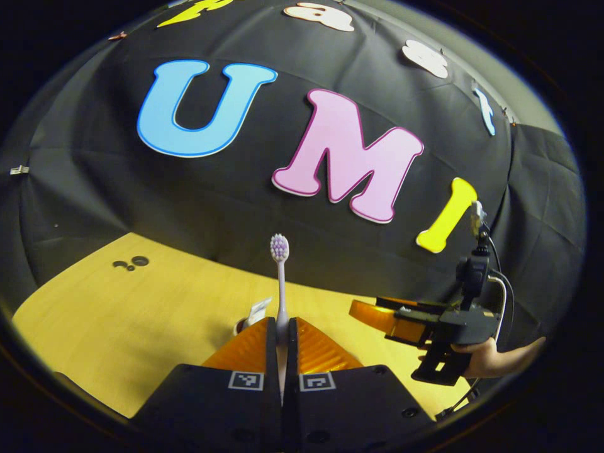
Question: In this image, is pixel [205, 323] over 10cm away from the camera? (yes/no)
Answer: yes

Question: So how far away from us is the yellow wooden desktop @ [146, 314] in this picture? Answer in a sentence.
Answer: It's roughly 27.4cm from the lens.

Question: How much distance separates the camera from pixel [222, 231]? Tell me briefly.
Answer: Close to 50.8cm.

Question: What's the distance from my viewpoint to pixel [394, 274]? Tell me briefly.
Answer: Roughly 65.5cm from the viewpoint.

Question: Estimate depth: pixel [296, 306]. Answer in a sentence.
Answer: Its depth is about 53.4cm.

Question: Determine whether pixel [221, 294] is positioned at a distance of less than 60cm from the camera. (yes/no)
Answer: yes

